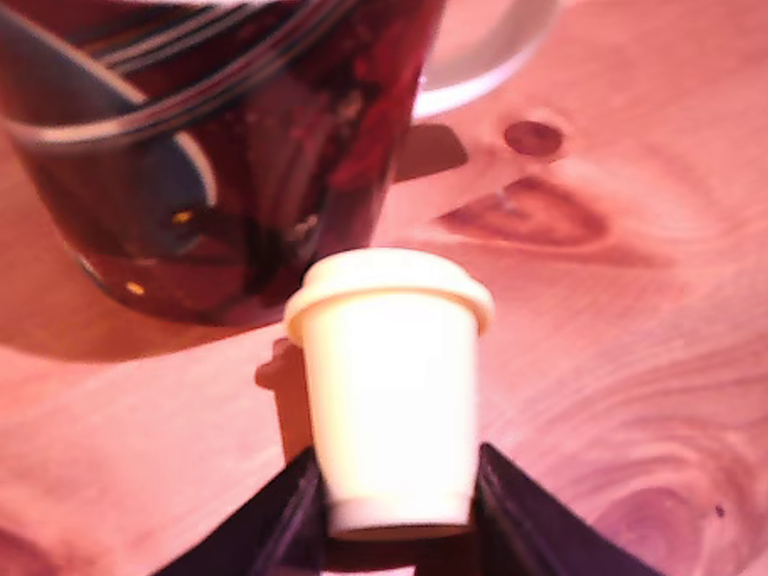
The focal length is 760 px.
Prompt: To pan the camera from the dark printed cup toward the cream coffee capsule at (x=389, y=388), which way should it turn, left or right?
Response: Right

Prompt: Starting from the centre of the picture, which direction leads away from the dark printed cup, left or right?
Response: Right

